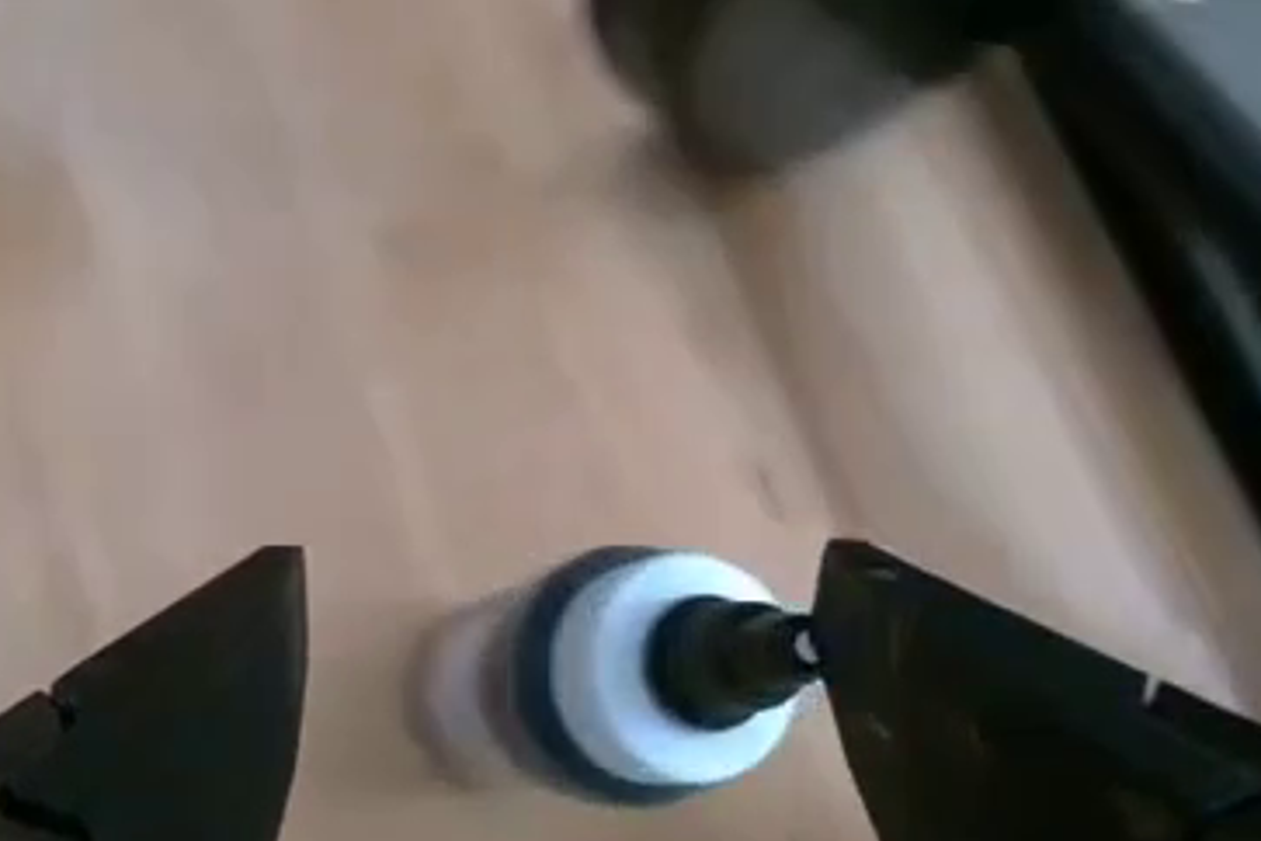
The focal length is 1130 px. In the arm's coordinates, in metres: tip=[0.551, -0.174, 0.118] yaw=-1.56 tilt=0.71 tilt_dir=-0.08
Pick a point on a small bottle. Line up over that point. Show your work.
Small bottle: pixel (665, 689)
Where the gripper would land: (476, 696)
Gap right in the image ~ 0.014 m
Gap up in the image ~ -0.007 m
Image right, in the arm's axes = (cos(yaw), sin(yaw)) = (cos(-1.56), sin(-1.56)) = (0.011, -1.000)
Image up, in the arm's axes = (-sin(yaw), cos(yaw)) = (1.000, 0.011)
Move = gap right * image right + gap up * image up = 0.014 * (0.011, -1.000) + (-0.007) * (1.000, 0.011) = (-0.007, -0.014) m
New position = tip + move = (0.551, -0.174) + (-0.007, -0.014) = (0.544, -0.188) m
Length of the move = sqrt((-0.007)**2 + (-0.014)**2) = 0.016 m
Lined up already (within 0.02 m)? 0.016 < 0.02, so yes
